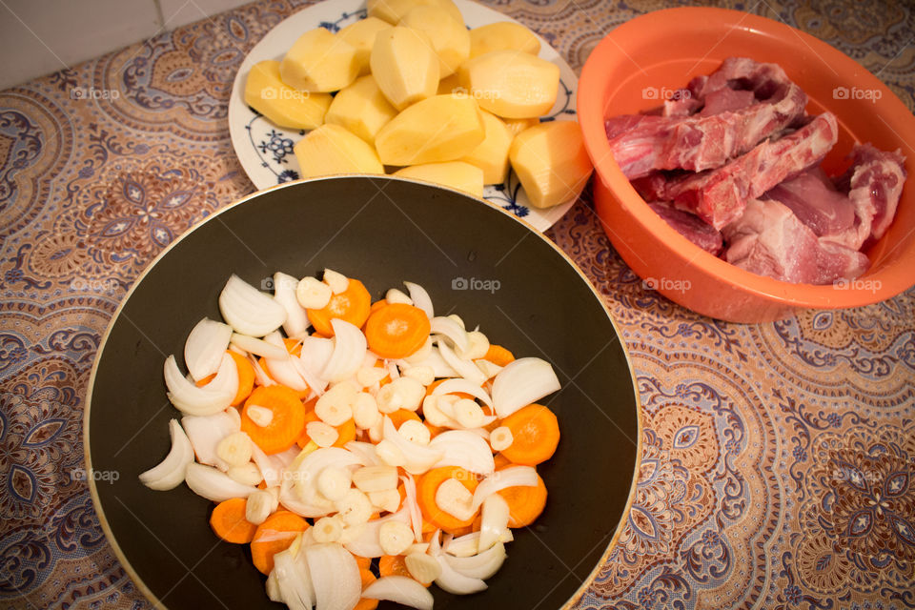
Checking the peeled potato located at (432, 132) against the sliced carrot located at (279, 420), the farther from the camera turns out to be the peeled potato.
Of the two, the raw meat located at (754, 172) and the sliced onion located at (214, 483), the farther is the raw meat.
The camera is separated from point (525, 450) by forty-two centimetres.
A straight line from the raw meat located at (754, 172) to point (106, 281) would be forty-four centimetres long.
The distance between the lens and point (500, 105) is fifty-two centimetres.
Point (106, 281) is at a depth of fifty centimetres.
